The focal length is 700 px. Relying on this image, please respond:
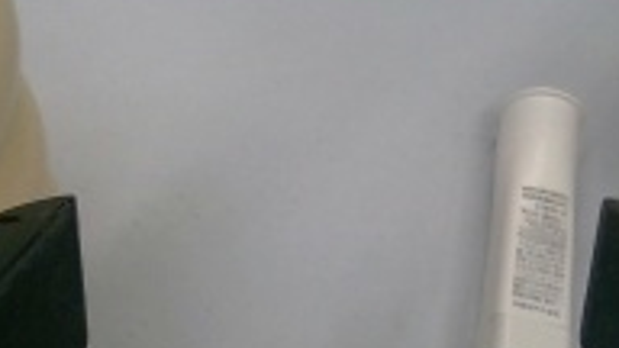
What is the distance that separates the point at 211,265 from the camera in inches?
7.48

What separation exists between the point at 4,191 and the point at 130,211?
0.09 m

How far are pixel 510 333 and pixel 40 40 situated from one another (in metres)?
0.17

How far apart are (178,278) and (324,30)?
10.9 centimetres

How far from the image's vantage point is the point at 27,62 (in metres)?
0.22

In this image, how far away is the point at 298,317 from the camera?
18.5cm

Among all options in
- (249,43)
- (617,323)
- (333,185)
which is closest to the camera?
(617,323)

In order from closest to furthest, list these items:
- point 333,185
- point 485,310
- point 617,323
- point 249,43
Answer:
1. point 617,323
2. point 485,310
3. point 333,185
4. point 249,43

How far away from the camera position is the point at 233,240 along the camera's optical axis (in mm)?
196

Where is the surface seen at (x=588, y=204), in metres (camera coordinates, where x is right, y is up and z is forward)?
(0.089, -0.010, 0.225)

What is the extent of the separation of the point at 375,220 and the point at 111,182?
78 millimetres

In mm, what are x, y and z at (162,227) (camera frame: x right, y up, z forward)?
(-41, -15, 195)

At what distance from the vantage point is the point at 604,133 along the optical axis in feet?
0.80

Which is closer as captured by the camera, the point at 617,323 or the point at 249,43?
the point at 617,323

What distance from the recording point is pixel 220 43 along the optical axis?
0.786 feet

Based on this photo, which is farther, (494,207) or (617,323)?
(494,207)

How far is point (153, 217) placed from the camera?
0.20m

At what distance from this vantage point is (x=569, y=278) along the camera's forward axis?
0.18m

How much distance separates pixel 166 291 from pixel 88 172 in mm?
44

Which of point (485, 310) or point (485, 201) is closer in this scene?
point (485, 310)

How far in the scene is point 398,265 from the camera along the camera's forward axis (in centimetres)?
20.0

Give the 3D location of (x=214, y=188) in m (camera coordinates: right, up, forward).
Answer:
(-0.028, -0.005, 0.205)
